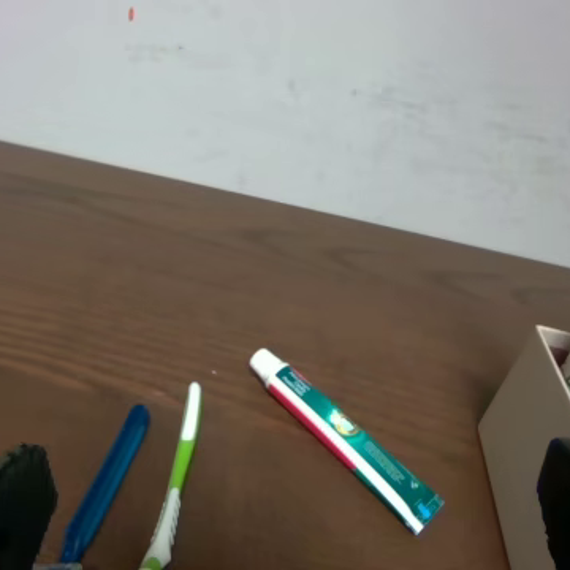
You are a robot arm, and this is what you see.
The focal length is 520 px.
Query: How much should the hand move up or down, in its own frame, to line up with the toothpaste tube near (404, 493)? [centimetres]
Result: 15.7 centimetres down
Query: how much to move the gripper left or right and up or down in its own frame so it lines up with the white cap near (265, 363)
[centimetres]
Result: 1.3 centimetres to the left, 12.4 centimetres down
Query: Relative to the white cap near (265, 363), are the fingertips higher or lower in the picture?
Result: Lower
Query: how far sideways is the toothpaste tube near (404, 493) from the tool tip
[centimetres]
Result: 6.7 centimetres to the right
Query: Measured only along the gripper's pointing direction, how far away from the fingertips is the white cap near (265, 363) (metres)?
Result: About 0.214 metres
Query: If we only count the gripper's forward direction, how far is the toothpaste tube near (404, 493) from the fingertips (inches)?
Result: About 5.3 inches
